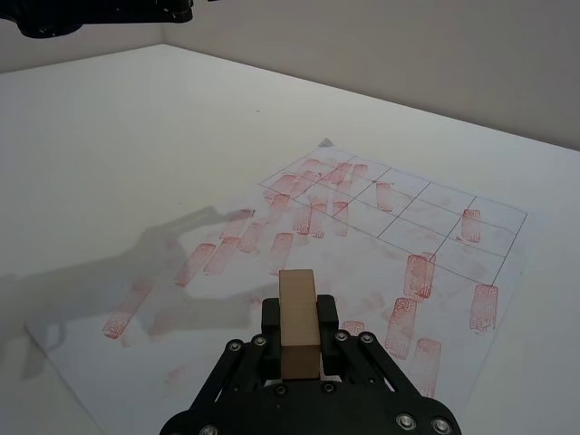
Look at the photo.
[request] If you measured from the camera, would the paper @ (353, 218) or the stamp @ (299, 319) be closer?
[reply] I'd say the stamp.
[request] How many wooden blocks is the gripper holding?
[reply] one
[request] the depth at the spot at (381, 392)?
[reply] The spot at (381, 392) sits about 4.2 inches away.
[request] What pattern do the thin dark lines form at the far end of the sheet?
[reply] a grid
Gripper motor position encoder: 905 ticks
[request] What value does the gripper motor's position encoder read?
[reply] 905 ticks
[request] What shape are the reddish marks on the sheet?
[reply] rectangular
